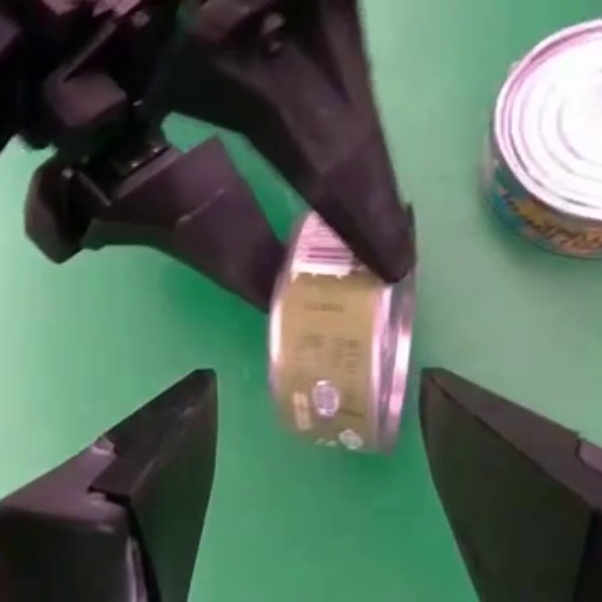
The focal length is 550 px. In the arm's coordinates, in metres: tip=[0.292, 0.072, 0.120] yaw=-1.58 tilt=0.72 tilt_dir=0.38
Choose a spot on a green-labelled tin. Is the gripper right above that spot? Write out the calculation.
Green-labelled tin: at (341, 343)
Going straight down, the gripper lands at: (354, 413)
Offset right in the picture ≈ -0.001 m
Offset up in the picture ≈ 0.018 m
Picture right, in the arm's axes = (cos(yaw), sin(yaw)) = (cos(-1.58), sin(-1.58)) = (-0.009, -1.000)
Picture up, in the arm's axes = (-sin(yaw), cos(yaw)) = (1.000, -0.009)
Move = offset right · picture right + offset up · picture up = -0.001 · (-0.009, -1.000) + 0.018 · (1.000, -0.009) = (0.018, 0.001) m
Goal = tip + move = (0.292, 0.072) + (0.018, 0.001) = (0.310, 0.073) m
Length of the move = √(0.018² + 0.001²) = 0.018 m
Lined up (within 0.02 m)? 0.018 < 0.02, so yes
